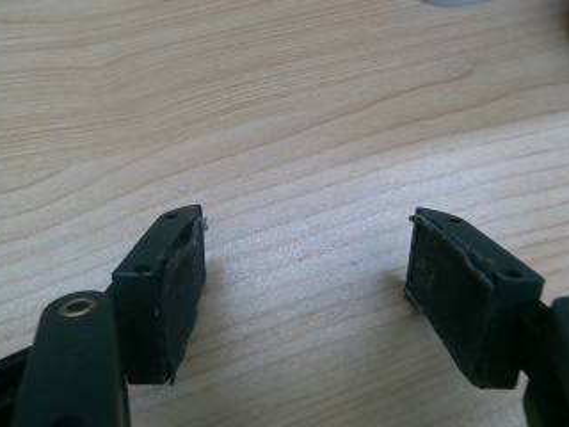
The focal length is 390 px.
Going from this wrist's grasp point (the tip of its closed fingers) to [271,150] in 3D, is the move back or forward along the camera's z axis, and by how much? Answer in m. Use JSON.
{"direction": "forward", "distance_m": 0.018}

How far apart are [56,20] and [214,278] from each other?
0.460 ft

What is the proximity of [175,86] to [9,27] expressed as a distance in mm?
83

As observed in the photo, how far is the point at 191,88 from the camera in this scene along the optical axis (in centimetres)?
14.4

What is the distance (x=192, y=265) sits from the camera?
3.30 inches

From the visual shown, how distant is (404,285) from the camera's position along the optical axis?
10.8 centimetres

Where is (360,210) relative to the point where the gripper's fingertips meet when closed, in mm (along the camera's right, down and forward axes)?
(17, -7, 7)

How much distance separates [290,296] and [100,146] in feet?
0.269

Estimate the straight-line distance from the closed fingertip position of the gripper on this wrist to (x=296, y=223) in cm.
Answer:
0.6

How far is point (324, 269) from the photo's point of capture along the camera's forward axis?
11.0 cm

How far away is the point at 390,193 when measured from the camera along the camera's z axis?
4.88 inches

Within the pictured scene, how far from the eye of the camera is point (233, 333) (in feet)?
0.327

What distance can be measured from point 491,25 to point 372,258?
0.129 meters

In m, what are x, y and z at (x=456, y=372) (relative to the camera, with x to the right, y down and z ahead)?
(0.043, 0.040, 0.097)

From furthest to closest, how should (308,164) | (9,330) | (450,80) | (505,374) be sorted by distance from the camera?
(450,80), (308,164), (9,330), (505,374)

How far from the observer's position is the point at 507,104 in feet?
0.480

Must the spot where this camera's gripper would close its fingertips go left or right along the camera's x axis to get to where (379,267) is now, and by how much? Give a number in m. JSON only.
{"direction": "right", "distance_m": 0.021}

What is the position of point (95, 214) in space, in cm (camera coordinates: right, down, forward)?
(-5.8, 0.0, 11.5)

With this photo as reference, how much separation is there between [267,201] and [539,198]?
0.087 meters

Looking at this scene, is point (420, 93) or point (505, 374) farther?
point (420, 93)

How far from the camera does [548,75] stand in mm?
155

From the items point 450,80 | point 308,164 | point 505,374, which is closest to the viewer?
point 505,374

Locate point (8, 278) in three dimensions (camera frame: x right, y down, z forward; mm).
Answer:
(-77, 18, 104)

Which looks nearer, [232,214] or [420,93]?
[232,214]

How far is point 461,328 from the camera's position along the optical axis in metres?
0.075

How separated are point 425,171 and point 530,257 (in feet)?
0.129

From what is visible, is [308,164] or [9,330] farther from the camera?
[308,164]
